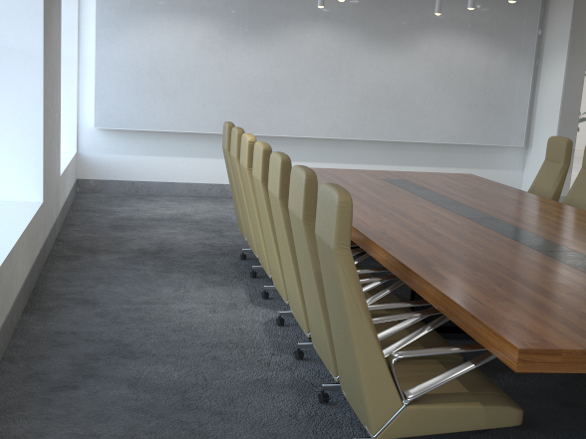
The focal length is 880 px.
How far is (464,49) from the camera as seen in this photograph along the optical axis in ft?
44.7

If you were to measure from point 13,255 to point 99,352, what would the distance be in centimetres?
100

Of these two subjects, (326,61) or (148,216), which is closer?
(148,216)

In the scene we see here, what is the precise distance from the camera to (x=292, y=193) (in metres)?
5.02

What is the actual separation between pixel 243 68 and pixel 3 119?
219 inches

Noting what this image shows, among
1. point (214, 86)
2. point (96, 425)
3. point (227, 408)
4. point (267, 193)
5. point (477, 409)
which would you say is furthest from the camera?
point (214, 86)

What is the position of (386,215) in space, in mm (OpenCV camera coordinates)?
(700, -27, 6741)

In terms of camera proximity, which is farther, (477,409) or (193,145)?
(193,145)

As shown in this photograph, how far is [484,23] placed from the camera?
13618mm

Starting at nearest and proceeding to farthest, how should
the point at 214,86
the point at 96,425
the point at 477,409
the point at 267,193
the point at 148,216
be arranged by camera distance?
1. the point at 477,409
2. the point at 96,425
3. the point at 267,193
4. the point at 148,216
5. the point at 214,86

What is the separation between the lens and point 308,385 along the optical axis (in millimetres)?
5510

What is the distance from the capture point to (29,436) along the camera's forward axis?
14.6ft

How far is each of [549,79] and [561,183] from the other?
190 inches

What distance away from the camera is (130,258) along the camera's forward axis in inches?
348

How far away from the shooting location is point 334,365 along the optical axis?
15.8ft

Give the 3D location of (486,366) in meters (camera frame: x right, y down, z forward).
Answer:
(1.33, 1.02, 6.14)

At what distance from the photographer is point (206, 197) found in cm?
1340

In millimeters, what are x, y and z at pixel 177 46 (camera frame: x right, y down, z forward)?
(-1672, -2505, 12880)

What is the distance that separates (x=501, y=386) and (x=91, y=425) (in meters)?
2.67

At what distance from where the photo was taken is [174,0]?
12.8m

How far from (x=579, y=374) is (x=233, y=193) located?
400 centimetres

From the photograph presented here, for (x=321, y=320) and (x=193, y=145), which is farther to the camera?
(x=193, y=145)

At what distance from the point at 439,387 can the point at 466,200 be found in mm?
3779
